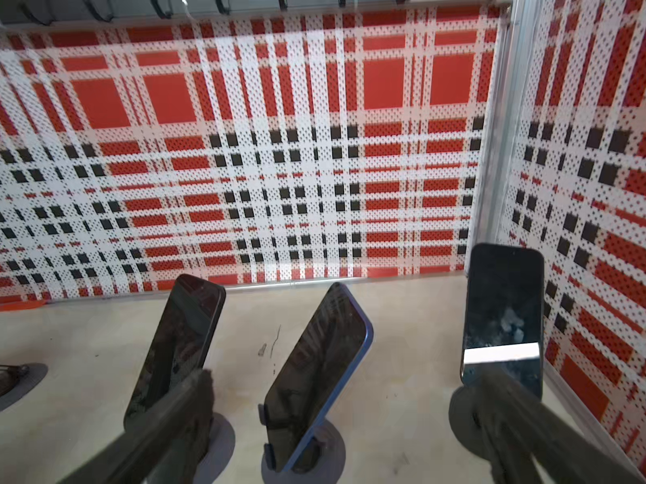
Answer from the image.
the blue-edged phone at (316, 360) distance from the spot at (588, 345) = 36.0 cm
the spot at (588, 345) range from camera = 32.6 cm
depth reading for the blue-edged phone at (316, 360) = 23.4 cm
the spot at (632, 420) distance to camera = 27.7 cm
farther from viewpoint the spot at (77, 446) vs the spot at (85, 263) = the spot at (85, 263)
